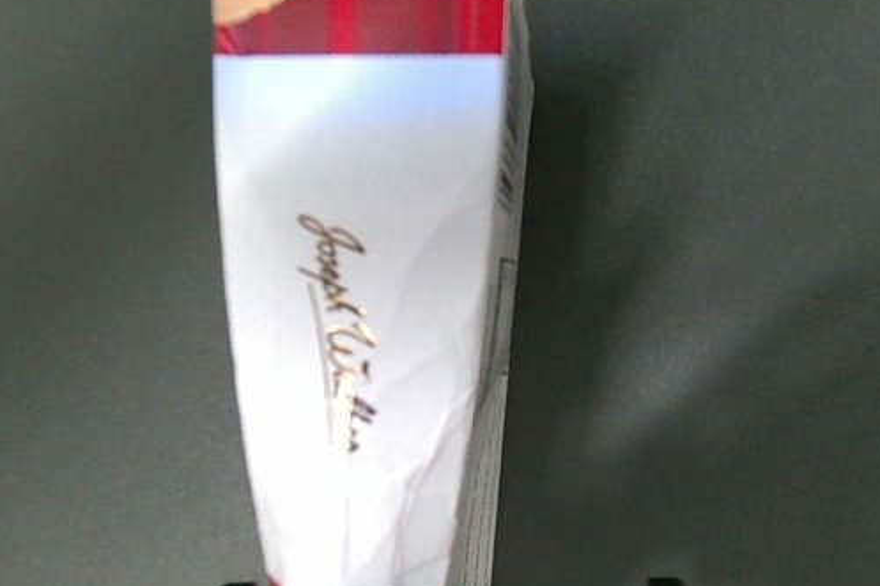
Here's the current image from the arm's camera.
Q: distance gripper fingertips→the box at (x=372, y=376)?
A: Approximately 3.6 inches
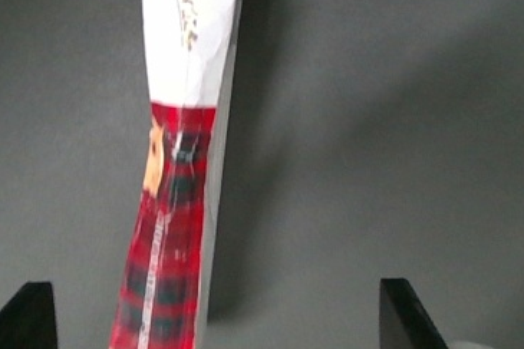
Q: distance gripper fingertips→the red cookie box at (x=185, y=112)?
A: Approximately 2.8 inches
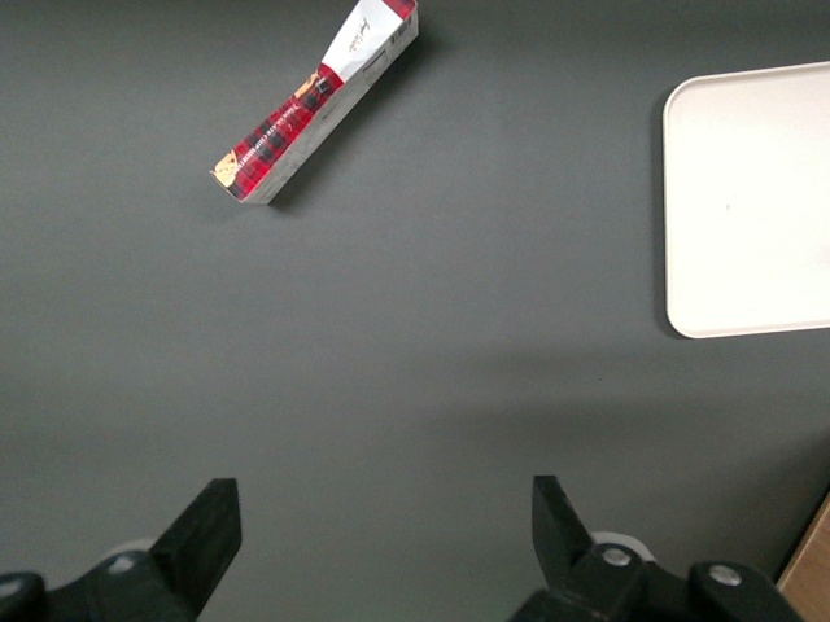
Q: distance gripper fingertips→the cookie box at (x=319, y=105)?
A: Approximately 14.9 inches
